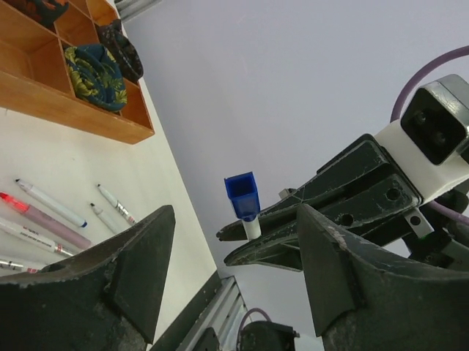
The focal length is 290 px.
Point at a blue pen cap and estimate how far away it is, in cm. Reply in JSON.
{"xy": [242, 188], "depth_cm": 12.8}
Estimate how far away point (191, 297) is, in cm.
48.2
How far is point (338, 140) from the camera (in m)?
0.63
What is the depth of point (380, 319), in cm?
6.3
